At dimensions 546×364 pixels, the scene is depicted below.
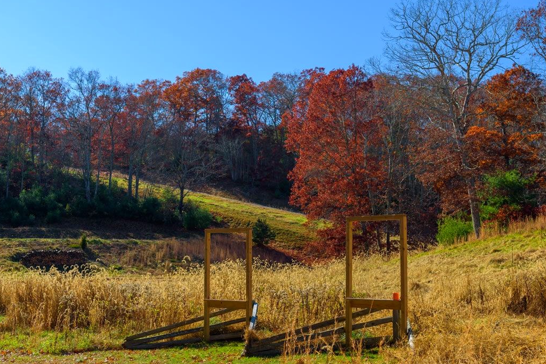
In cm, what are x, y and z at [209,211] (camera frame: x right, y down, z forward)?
(-483, 226, 4207)

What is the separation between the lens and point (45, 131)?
46.3m

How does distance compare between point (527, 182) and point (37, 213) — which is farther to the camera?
point (37, 213)

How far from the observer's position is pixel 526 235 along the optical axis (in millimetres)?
18137

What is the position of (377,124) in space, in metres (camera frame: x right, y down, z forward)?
(5.83, -3.20, 31.15)

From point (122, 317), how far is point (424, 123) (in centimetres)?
2953

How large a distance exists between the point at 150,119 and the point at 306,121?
759 inches

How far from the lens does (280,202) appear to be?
54189 mm

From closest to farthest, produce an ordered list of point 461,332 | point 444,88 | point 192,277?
point 461,332 < point 192,277 < point 444,88

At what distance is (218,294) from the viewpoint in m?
13.4

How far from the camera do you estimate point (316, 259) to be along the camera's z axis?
31320mm

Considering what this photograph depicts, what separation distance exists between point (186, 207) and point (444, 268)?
28.8m

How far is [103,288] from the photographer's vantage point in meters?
12.8

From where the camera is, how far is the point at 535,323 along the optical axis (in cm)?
992

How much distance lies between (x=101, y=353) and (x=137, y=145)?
1472 inches

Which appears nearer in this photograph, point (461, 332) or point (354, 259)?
point (461, 332)

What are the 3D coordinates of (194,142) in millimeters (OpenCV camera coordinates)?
(-6670, -3412, 47436)

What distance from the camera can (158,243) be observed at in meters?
32.7

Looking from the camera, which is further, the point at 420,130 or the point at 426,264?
the point at 420,130

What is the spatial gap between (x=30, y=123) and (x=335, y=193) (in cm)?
2886

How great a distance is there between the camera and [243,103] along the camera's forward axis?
6249 centimetres

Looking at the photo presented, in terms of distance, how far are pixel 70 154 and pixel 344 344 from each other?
141ft

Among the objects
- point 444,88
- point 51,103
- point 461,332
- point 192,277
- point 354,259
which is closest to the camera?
point 461,332
